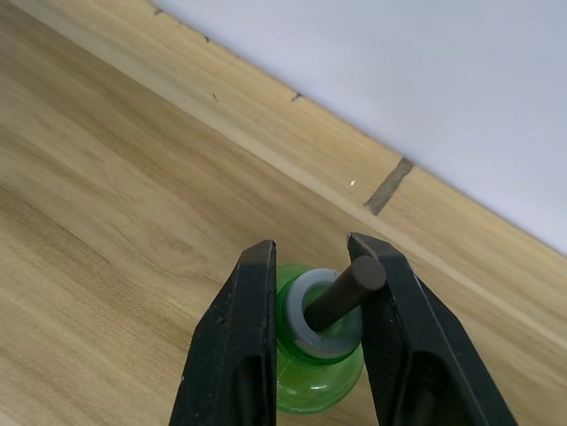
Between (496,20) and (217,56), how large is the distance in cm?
13.3

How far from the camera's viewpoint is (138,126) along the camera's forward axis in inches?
6.19

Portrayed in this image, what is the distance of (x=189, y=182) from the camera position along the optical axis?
0.497ft

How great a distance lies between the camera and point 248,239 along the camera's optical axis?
0.148 metres

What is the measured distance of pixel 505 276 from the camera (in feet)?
0.561

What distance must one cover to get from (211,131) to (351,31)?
0.088 metres

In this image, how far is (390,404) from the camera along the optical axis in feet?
0.222

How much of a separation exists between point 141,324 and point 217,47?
5.81 inches

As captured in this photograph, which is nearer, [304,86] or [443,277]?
[443,277]

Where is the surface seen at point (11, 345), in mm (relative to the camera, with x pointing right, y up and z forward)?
(-91, -43, 113)

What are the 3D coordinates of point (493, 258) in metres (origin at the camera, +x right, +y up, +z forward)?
(0.105, -0.022, 0.174)

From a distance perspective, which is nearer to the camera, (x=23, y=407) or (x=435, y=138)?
(x=23, y=407)

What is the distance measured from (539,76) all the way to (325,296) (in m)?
0.146

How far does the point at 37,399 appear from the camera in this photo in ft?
0.357

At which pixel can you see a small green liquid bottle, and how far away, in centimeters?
(317, 358), 8.1 centimeters

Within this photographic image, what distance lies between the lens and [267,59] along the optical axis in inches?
8.16

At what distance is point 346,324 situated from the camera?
0.083 m
